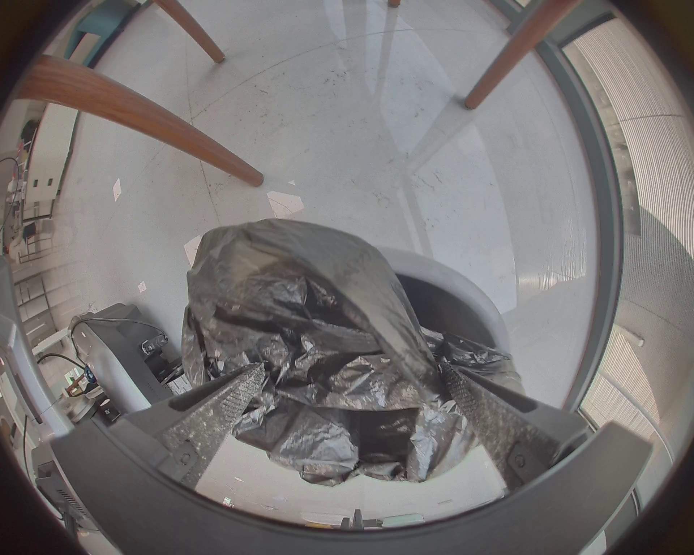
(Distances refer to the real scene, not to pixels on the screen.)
Measure the straight-line distance from point x=342, y=225 to point x=494, y=160.
=> about 12.5 inches
I need to know: is point x=445, y=116 nearer the camera than point x=195, y=197 is? True or false?
=> true
how far away is point x=245, y=116 from the camera in this shot
=> about 10.4 inches
Distance of point x=245, y=116 relative to point x=309, y=208?
=> about 9.3 inches
Depth estimate for point x=420, y=249, please.
=> about 12.5 inches
What is the distance between point x=420, y=249 and point x=445, y=116, measured point to point?
=> about 9.9 inches
Tell me the distance between the camera and point x=342, y=225.
=> about 12.4 inches
